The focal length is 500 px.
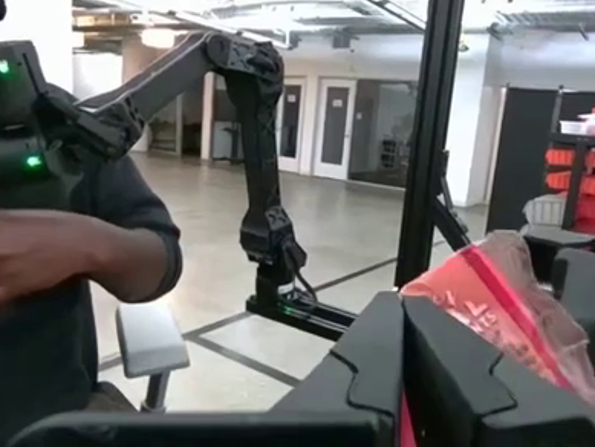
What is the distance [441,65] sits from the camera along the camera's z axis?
0.57 meters

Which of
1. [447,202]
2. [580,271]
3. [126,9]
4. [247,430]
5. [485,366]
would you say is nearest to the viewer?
[247,430]

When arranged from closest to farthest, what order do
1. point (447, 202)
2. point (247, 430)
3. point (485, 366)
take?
point (247, 430) < point (485, 366) < point (447, 202)

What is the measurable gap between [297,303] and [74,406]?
0.35 metres

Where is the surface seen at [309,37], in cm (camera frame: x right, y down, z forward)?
(14.5, -200.6, 529.3)

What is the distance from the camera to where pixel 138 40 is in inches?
206.92

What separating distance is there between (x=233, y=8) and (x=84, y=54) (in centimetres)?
156.9

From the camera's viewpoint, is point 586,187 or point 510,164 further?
point 510,164

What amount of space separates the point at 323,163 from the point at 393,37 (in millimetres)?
1512

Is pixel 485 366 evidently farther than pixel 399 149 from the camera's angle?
No

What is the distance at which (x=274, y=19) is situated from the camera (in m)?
5.28

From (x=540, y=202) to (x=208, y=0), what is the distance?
3.93m

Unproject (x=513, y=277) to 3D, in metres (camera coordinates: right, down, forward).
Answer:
(0.052, 0.013, 0.114)

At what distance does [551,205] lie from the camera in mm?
2495

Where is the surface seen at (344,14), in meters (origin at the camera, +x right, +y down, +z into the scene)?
(0.504, -2.179, 5.072)

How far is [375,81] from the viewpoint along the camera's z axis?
513.5 cm

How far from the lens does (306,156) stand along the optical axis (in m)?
5.53

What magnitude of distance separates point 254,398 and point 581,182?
5.909 feet

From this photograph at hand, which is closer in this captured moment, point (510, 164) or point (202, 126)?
point (510, 164)

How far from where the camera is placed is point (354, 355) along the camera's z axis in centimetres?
7.2

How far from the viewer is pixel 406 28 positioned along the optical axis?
16.088 ft

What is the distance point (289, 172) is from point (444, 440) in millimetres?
5733

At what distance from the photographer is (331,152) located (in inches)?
213.11
